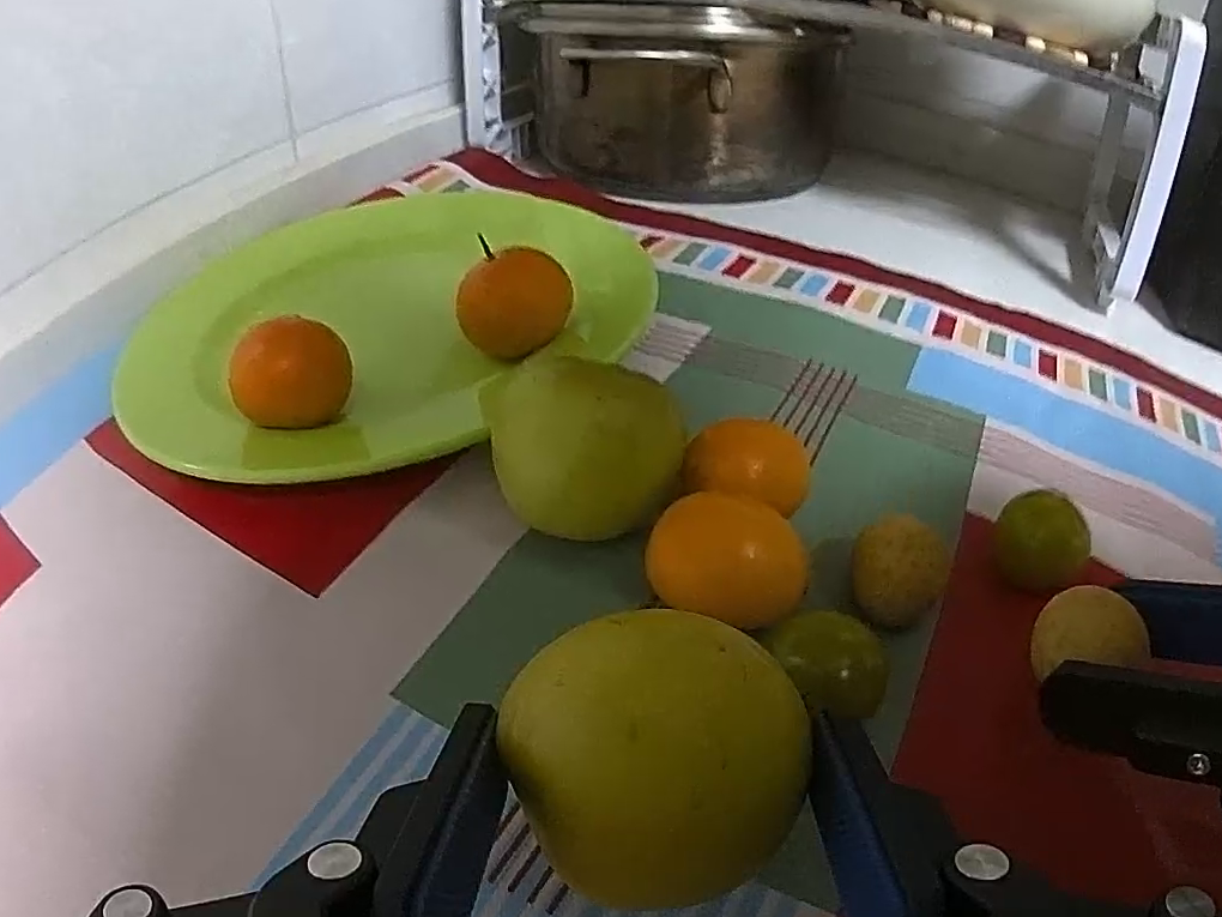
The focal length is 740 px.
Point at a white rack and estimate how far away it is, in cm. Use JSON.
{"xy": [1114, 273], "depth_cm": 31.1}
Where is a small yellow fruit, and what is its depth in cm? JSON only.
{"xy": [901, 560], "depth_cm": 17.2}
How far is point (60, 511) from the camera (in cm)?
20.0
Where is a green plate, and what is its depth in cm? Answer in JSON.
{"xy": [375, 269], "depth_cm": 30.5}
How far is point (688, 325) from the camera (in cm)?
28.5
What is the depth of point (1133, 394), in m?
0.274
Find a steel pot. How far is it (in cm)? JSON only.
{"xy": [654, 101], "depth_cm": 34.3}
